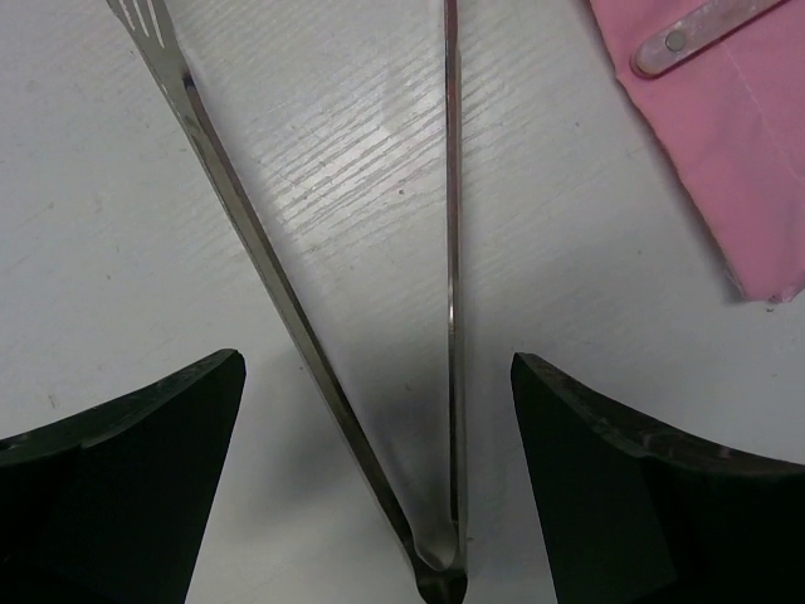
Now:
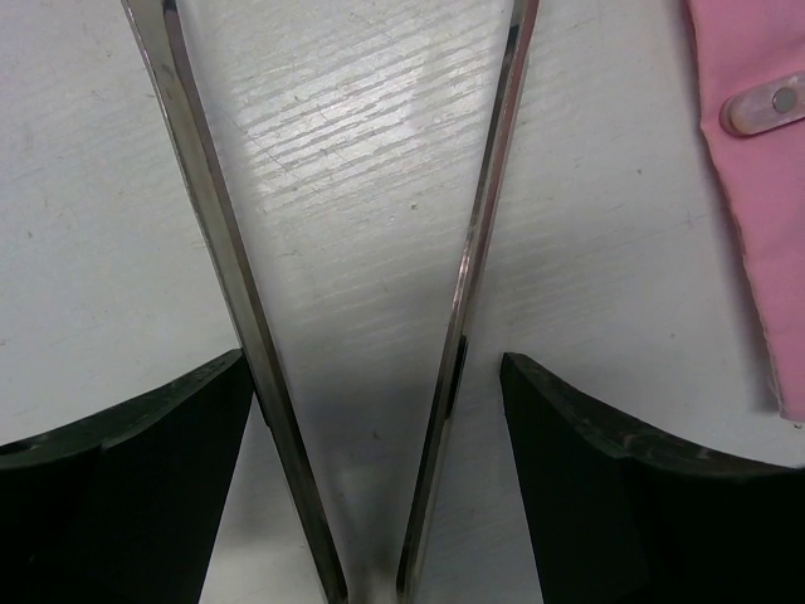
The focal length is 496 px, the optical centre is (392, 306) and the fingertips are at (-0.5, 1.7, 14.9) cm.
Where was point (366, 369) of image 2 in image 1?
[390, 333]
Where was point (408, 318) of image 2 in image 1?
[414, 283]
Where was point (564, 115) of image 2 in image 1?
[505, 93]
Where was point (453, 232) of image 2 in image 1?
[436, 203]
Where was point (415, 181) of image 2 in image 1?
[398, 171]
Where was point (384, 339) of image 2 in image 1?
[398, 304]
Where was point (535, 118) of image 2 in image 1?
[482, 101]
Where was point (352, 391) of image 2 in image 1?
[382, 355]
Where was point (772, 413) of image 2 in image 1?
[743, 302]
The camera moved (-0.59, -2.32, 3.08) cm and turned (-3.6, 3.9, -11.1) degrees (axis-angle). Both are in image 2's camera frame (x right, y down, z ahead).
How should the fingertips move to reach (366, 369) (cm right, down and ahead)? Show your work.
Same point in image 1: (390, 333)
Lens distortion: small
Corrected for the turn = (390, 333) rotated by (3.6, -3.9, 11.1) degrees = (354, 298)
Parallax in y = 298 − 369 = -71 px
Pixels from centre = 298 − 306 = -8 px
Depth = (focal length × move down − pixels from centre × move ahead) ÷ parallax = (496 × (-2.32) − (-8) × 3.08) ÷ (-71) = (-1150.72 − (-24.64)) ÷ (-71) = -1126.08 ÷ (-71) = 15.9 cm
Right of the camera = (x − centre x) × depth ÷ focal length = (366 − 392) × 15.9 ÷ 496 = -0.8 cm
Down from the camera = (y − centre y) × depth ÷ focal length = (369 − 306) × 15.9 ÷ 496 = 2.0 cm
Offset = (right, down, depth) − fingertips = (-0.8, 2.0, 15.9) − (-0.5, 1.7, 14.9) = (-0.3, 0.3, 1.0) cm
Between the fingers? yes
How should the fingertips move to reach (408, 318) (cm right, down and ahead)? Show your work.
Same point in image 1: (414, 283)
Lens distortion: small
Corrected for the turn = (414, 283) rotated by (3.6, -3.9, 11.1) degrees = (387, 253)
Parallax in y = 253 − 318 = -65 px
Pixels from centre = 253 − 306 = -53 px
Depth = (focal length × move down − pixels from centre × move ahead) ÷ parallax = (496 × (-2.32) − (-53) × 3.08) ÷ (-65) = (-1150.72 − (-163.24)) ÷ (-65) = -987.48 ÷ (-65) = 15.2 cm
Right of the camera = (x − centre x) × depth ÷ focal length = (408 − 392) × 15.2 ÷ 496 = 0.5 cm
Down from the camera = (y − centre y) × depth ÷ focal length = (318 − 306) × 15.2 ÷ 496 = 0.4 cm
Offset = (right, down, depth) − fingertips = (0.5, 0.4, 15.2) − (-0.5, 1.7, 14.9) = (1.0, -1.3, 0.3) cm
Between the fingers? maybe
